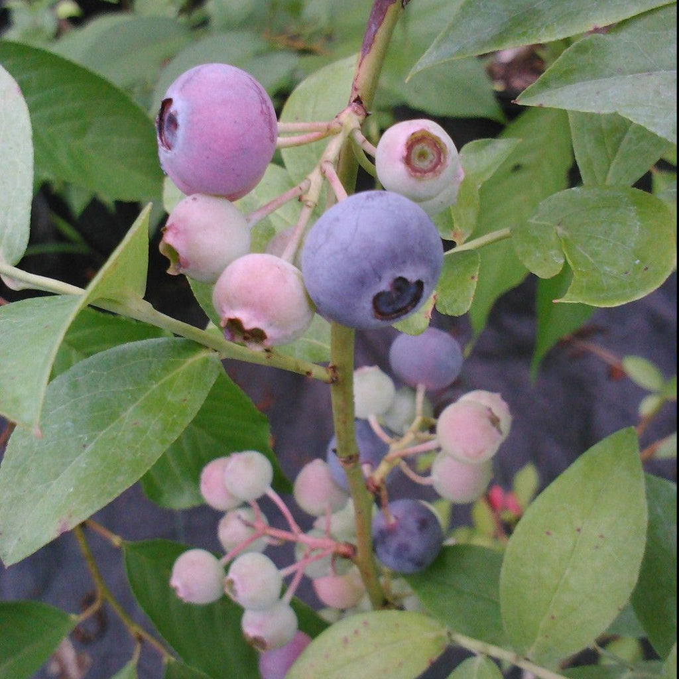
For a 0.9cm opening, is the green leaf at (575,554) narrow enough? no
For a 3cm opening, is the blueberry at (372,260) narrow enough? yes
For a 3cm opening, is the pink unripe berry at (217,132) narrow enough? yes
Do you know how wide the pale green unripe berry at (204,237) is, in cm? 1.1cm
